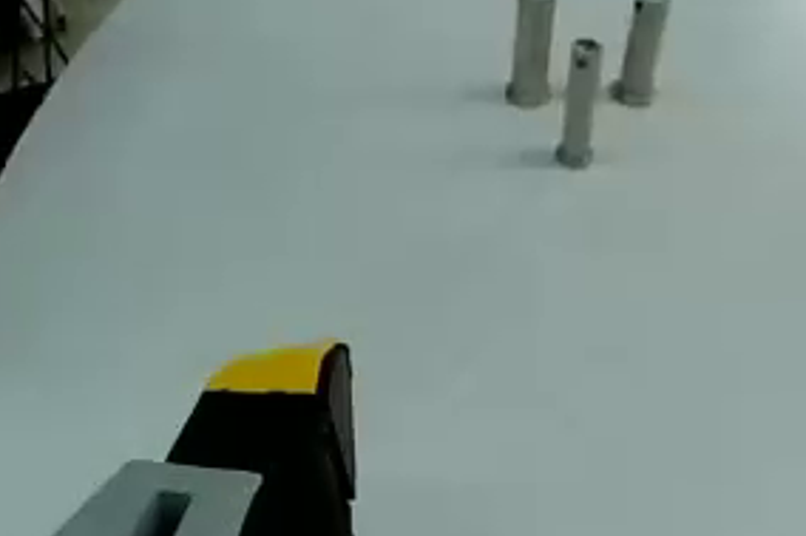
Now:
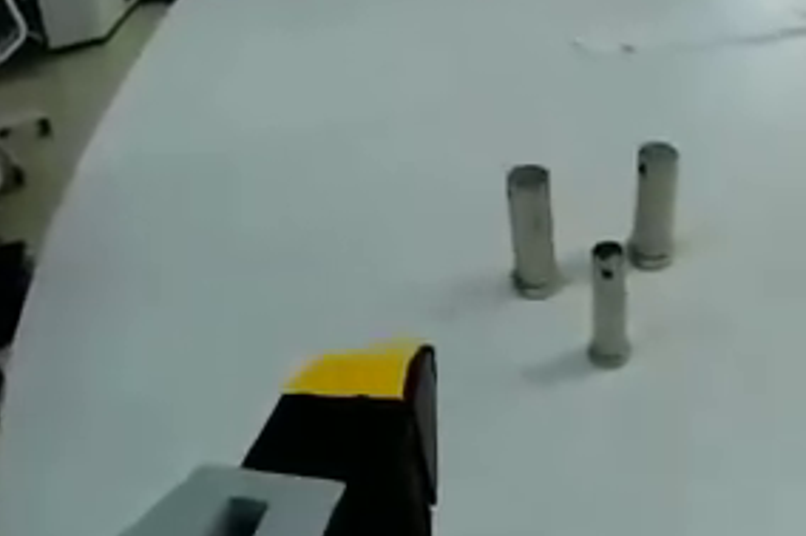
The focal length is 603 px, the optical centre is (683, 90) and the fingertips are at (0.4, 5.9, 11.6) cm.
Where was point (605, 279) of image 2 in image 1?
[578, 73]
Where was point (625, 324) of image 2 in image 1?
[590, 130]
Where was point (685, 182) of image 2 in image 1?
[672, 35]
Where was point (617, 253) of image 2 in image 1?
[595, 53]
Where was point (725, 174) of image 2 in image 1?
[718, 57]
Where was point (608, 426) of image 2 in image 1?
[563, 219]
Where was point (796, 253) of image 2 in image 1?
[765, 125]
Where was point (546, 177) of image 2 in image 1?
out of view
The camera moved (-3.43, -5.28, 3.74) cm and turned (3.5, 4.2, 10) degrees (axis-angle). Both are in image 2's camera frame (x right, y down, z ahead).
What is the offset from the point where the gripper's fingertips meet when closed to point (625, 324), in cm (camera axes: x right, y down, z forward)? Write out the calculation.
In image 1: (590, 130)
Lens distortion: too large to triangulate
Depth by eye ≈ 23.7 cm
Right of the camera ≈ -2.4 cm
Down from the camera ≈ 9.8 cm
Offset = (right, down, depth) - fingertips = (-2.4, 9.8, 23.7) - (0.4, 5.9, 11.6) = (-2.8, 3.9, 12.1) cm
Would the fingertips close on that exact spot? no
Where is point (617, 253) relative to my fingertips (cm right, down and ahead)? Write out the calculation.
In image 1: (595, 53)
Lens distortion: small
Without the rotation = (595, 53) rotated by (-3.5, -4.2, -10) degrees = (548, 109)
Parallax in y = 109 - 253 = -144 px
Pixels from centre = 109 - 90 = 19 px
Depth = (focal length * move down - pixels from centre * move ahead) / parallax = (603 * (-5.28) - 19 * 3.74) / (-144) = (-3183.84 - 71.06) / (-144) = -3254.9 / (-144) = 22.6 cm
Right of the camera ≈ -2.5 cm
Down from the camera ≈ 6.3 cm
Offset = (right, down, depth) - fingertips = (-2.5, 6.3, 22.6) - (0.4, 5.9, 11.6) = (-2.9, 0.4, 11.0) cm
Would the fingertips close on that exact spot? no
